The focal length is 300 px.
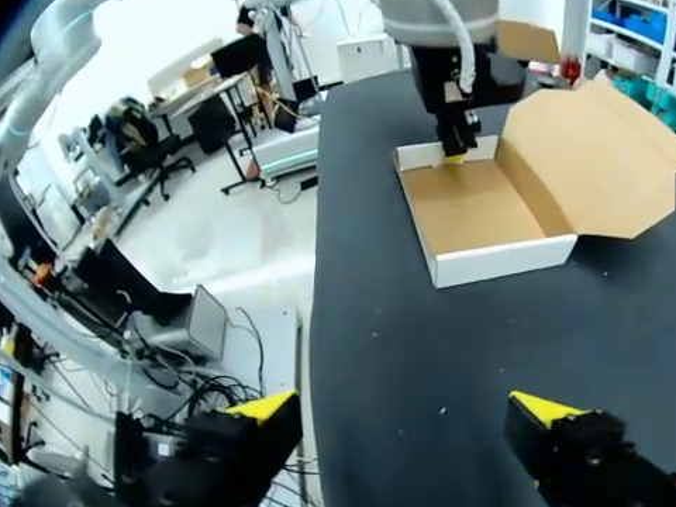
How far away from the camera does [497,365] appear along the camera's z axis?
0.19m

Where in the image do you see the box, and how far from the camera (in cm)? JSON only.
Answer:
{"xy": [489, 213], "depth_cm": 29.4}

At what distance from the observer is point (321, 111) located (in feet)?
2.02

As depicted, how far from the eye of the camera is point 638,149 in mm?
168

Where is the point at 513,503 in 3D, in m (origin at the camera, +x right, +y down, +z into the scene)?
(0.111, 0.173, 0.121)

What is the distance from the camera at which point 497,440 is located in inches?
6.15

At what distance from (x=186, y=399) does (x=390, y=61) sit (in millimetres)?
2952

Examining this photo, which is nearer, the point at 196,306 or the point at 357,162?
the point at 357,162

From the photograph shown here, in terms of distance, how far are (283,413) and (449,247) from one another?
0.24 metres

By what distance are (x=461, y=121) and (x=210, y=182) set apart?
2424mm

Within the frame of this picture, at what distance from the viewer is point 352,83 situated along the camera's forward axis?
730 millimetres

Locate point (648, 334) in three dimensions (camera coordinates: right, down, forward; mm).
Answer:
(286, 69, 152)

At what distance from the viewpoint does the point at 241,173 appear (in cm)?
202.1

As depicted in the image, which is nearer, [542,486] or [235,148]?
[542,486]

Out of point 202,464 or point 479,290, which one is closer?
point 202,464

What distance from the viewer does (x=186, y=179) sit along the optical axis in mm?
2546

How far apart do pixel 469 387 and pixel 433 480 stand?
78 mm

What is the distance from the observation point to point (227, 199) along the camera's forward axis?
6.581 feet
